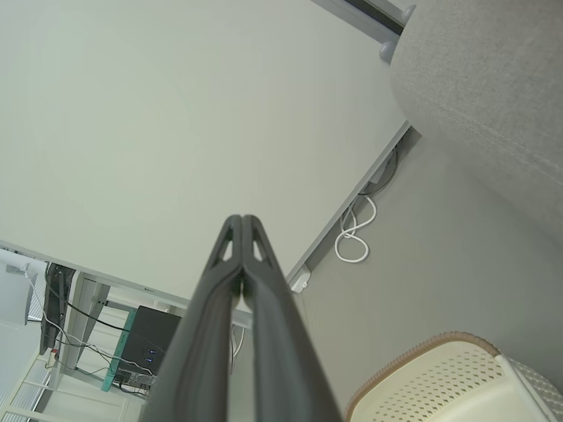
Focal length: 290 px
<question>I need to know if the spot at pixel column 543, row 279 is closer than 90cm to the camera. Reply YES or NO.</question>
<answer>YES.</answer>
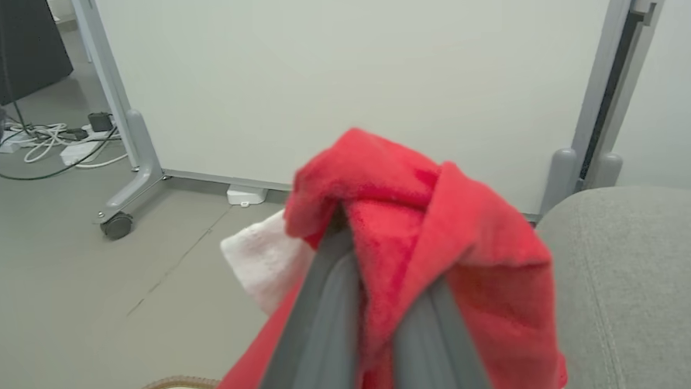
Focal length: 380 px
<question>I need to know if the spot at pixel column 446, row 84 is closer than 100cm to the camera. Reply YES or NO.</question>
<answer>YES.</answer>
